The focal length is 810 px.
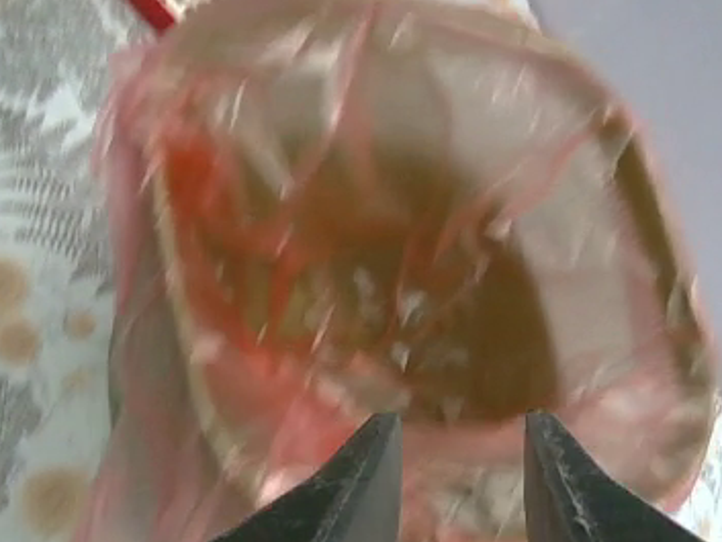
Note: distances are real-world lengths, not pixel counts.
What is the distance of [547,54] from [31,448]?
0.387 meters

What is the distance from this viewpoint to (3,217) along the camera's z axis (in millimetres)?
574

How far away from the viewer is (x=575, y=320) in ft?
1.311

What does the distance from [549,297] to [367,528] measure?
0.322m

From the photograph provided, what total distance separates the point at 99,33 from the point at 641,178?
0.452 metres

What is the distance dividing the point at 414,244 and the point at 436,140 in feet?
0.179

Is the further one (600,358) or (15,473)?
(15,473)

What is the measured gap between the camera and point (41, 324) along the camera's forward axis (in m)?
0.554

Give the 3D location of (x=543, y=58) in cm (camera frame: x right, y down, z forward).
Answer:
(8.9, -10.4, 39.2)

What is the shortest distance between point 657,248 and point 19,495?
401mm

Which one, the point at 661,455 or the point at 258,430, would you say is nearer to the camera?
the point at 258,430

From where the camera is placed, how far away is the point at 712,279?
30.36 inches

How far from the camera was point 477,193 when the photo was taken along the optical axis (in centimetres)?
40.4

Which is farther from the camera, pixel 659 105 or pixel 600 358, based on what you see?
pixel 659 105

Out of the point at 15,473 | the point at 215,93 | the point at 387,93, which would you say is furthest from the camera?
the point at 15,473

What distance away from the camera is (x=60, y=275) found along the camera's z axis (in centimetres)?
57.2

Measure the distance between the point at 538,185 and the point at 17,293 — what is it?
352 millimetres

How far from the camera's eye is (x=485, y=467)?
295mm

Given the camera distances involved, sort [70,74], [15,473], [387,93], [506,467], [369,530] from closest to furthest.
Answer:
[369,530] → [506,467] → [387,93] → [15,473] → [70,74]

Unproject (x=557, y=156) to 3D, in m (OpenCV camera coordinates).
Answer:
(0.101, -0.059, 0.409)

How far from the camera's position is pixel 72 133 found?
61.7cm

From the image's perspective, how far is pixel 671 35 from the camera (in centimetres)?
75.9

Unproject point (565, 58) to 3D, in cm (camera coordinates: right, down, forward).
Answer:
(10.2, -10.5, 39.6)
